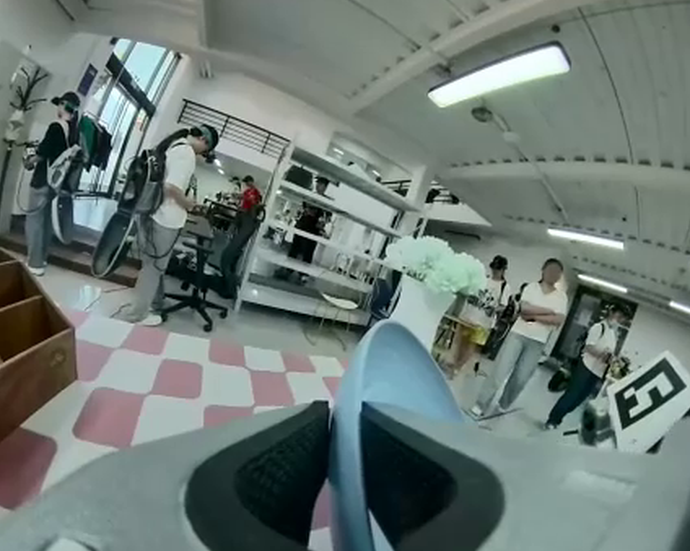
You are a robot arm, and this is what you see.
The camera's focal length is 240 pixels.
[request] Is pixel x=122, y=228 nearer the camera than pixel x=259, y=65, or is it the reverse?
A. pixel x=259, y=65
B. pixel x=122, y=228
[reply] B.
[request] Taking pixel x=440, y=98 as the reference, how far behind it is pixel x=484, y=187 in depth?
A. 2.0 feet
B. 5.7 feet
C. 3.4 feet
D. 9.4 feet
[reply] B.
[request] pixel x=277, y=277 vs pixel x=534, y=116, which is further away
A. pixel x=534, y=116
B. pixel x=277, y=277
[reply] B.
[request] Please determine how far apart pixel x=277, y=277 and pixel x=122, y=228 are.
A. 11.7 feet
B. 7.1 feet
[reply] B.
